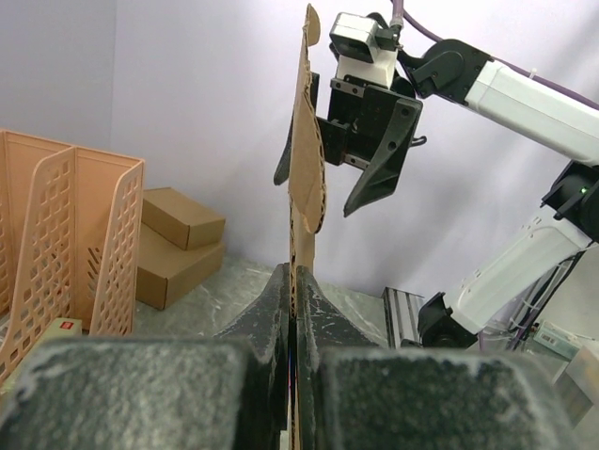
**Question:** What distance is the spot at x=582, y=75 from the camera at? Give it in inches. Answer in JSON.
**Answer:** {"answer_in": 28.1}

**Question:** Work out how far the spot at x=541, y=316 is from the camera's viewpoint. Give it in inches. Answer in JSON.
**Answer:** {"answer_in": 34.3}

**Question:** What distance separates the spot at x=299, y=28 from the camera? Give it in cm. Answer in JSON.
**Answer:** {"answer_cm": 71.0}

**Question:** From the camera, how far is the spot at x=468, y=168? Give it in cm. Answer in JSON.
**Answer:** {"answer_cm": 76.1}

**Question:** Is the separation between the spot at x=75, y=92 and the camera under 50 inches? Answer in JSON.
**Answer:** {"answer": true}

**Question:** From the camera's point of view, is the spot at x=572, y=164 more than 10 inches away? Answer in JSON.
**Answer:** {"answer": true}

